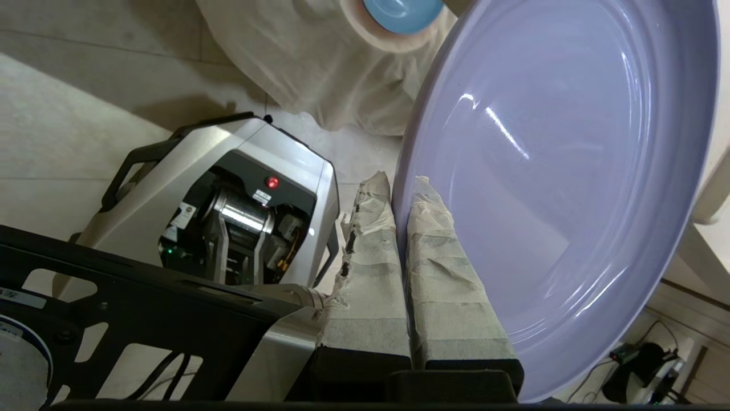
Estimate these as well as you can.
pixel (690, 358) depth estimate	305.1 cm
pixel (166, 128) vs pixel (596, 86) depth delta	80.7 cm
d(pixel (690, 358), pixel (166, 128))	408.1 cm
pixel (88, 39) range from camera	84.9 cm
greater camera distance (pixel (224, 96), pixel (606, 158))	pixel (224, 96)
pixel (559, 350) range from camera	18.0 cm
